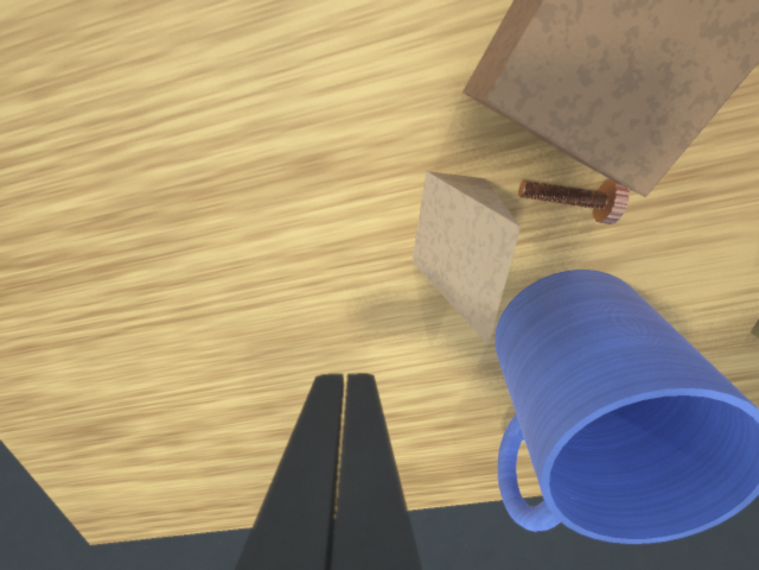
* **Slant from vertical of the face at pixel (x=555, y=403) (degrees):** 0 deg
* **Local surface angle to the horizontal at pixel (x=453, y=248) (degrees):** 68 deg
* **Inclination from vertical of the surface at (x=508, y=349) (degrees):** 0 deg
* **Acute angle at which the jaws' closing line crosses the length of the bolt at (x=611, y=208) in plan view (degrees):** 9 deg
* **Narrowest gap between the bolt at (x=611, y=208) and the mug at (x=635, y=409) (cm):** 2.8 cm
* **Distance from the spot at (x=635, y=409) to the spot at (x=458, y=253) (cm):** 13.1 cm
